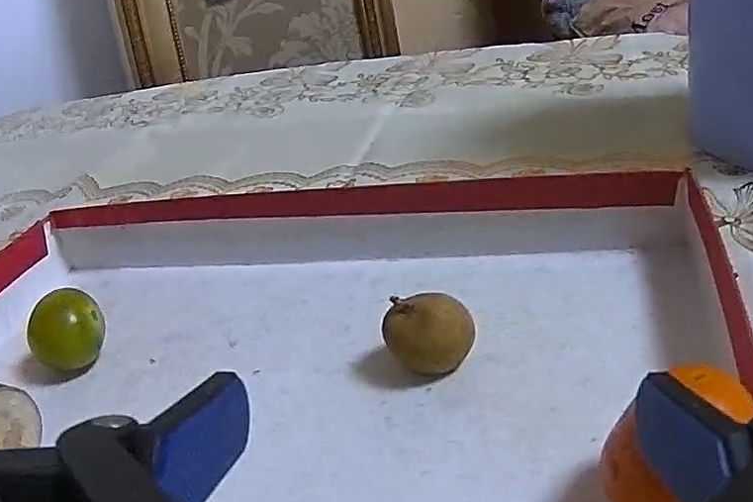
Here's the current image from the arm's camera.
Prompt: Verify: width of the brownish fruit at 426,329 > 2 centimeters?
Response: Yep

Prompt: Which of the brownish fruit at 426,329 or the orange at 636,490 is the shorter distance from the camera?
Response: orange

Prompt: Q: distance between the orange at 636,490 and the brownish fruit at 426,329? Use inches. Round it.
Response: 4

